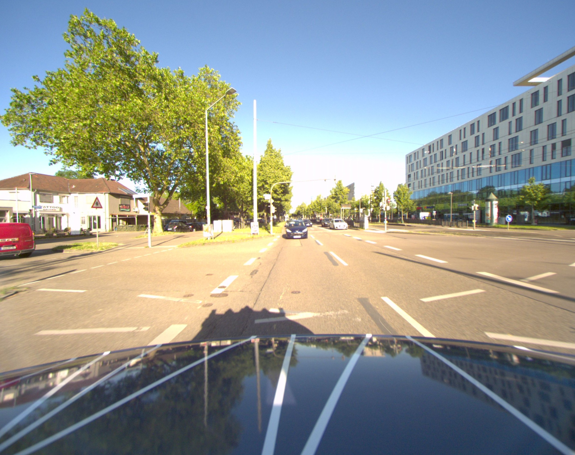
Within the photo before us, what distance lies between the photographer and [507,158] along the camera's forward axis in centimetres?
4500

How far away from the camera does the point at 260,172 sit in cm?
2903

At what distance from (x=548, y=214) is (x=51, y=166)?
68.5 m

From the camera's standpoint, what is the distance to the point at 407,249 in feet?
35.0

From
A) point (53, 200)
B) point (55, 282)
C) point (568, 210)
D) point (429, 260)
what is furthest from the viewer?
point (568, 210)

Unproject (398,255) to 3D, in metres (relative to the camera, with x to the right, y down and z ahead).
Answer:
(4.68, 1.17, 9.21)

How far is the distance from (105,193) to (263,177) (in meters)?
27.9

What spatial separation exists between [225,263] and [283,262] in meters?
2.25

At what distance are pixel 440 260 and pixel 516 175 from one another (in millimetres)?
54709

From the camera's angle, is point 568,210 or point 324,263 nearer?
point 324,263

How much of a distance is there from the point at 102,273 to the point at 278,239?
38.6 ft

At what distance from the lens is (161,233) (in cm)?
2470

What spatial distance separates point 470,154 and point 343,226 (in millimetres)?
49752

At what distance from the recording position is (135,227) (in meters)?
38.2

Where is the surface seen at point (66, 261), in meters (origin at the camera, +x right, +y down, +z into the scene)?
(-10.15, 1.57, 10.63)

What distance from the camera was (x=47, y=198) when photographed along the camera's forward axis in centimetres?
3583

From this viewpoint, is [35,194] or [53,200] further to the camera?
[53,200]

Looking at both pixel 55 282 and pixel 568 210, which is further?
pixel 568 210

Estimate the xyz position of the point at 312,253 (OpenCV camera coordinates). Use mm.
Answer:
(1203, 1211, 10462)

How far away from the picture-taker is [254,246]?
14487 millimetres

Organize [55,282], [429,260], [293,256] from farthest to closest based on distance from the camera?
1. [293,256]
2. [429,260]
3. [55,282]

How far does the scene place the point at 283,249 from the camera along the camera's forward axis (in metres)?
12.6

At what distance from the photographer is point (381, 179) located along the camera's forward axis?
4964cm
